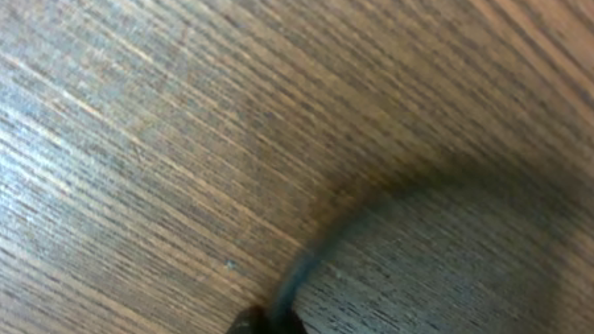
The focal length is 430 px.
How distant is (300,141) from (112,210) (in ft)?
0.135

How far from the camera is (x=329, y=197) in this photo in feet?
0.287

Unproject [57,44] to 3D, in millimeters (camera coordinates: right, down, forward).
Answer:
(-44, -23, 77)

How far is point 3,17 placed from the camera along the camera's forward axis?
0.246 ft

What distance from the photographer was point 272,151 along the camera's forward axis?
8.4 cm

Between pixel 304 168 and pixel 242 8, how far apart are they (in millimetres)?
32

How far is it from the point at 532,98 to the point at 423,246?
0.117ft

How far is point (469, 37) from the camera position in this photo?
0.263 feet

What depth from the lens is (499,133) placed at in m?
0.085

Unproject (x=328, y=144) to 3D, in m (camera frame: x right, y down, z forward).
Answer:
(0.006, -0.004, 0.084)

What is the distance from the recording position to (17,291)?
0.299 feet

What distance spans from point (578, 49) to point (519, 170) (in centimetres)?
2.4

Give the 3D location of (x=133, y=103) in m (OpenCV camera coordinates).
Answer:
(-0.031, -0.012, 0.080)

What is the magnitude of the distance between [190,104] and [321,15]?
0.096 ft

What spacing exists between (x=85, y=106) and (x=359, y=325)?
0.245 ft

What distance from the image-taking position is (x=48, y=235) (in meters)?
0.087

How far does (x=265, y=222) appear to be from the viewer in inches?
3.49

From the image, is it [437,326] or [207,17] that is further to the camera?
[437,326]

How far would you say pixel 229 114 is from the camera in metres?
0.082
